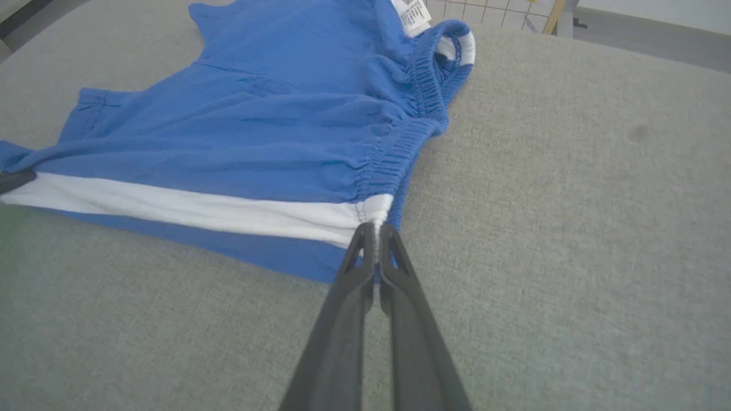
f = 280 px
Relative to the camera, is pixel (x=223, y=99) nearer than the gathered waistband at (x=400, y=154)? no
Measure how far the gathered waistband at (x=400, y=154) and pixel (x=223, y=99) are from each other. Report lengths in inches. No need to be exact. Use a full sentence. The estimated distance from pixel (x=223, y=99) to the gathered waistband at (x=400, y=154) is 6 inches.
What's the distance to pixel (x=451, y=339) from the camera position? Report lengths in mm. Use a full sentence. Pixel (x=451, y=339) sits 139 millimeters from the camera.
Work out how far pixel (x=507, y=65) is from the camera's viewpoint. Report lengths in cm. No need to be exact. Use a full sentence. Seen from the camera, pixel (x=507, y=65) lies at a depth of 23 centimeters.
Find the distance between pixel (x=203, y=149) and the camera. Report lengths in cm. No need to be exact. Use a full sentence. Along the camera's viewing axis, pixel (x=203, y=149) is 18 centimeters out.
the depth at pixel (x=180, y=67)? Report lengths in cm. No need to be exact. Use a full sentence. From the viewpoint of this photo, pixel (x=180, y=67) is 26 centimeters away.
